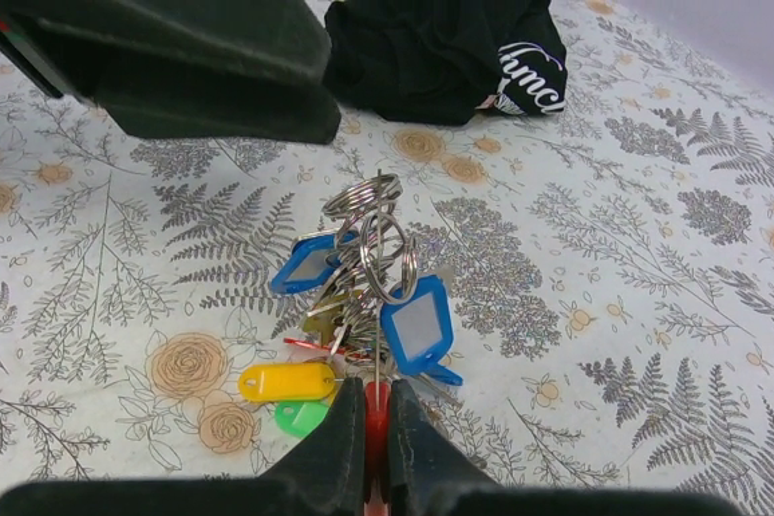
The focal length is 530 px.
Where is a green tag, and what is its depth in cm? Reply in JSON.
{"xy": [297, 418], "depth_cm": 25.6}
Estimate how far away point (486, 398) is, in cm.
27.9
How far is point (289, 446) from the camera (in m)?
0.25
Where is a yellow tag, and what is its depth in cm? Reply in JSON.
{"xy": [264, 382], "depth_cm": 25.6}
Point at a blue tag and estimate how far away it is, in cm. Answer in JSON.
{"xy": [419, 331], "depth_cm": 16.7}
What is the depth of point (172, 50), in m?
0.12
